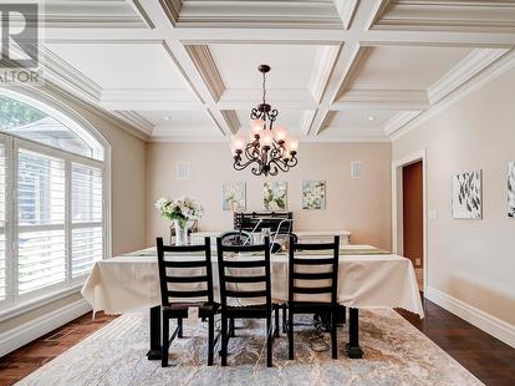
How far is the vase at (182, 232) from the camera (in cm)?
290.4
